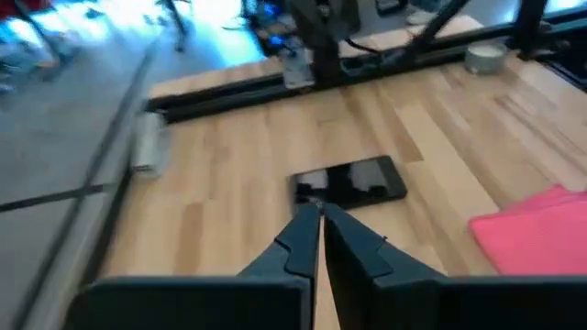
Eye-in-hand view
I need the length of the black phone. In m, please. A rough figure will do. Number only.
Answer:
0.15
Would you say the black phone or the pink microfiber cloth at (530, 236) is farther from the camera?
Answer:
black phone
Tell me the distance between the black phone at (359, 183) and the pink microfiber cloth at (530, 236). In m, please. A rough figure will do. Number only.
Answer:
0.19
